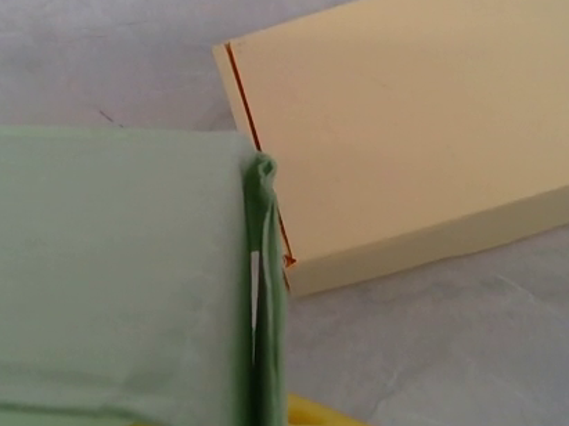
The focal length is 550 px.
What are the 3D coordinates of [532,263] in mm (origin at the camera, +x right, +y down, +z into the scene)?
(96, 20, 220)

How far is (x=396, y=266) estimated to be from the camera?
21.1cm

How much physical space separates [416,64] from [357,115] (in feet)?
0.100

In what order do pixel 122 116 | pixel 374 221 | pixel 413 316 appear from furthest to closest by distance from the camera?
pixel 122 116, pixel 413 316, pixel 374 221

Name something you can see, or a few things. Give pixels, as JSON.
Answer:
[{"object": "doubled green side wall", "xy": [263, 339]}]

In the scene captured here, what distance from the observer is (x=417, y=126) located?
199 mm

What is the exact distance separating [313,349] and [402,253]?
5.2 cm

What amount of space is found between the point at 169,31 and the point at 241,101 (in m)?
0.099

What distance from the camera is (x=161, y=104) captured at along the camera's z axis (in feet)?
0.877

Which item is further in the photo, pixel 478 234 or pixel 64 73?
pixel 64 73

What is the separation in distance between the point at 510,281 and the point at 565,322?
2.4 centimetres

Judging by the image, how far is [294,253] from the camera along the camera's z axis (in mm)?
185

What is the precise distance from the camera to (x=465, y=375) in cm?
20.7

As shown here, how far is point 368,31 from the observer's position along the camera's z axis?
0.217m

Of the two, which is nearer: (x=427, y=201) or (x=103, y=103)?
(x=427, y=201)

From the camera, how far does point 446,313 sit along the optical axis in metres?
0.216

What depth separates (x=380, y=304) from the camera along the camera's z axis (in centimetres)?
22.0

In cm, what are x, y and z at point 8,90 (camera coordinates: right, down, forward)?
(-14.9, -6.6, 28.2)
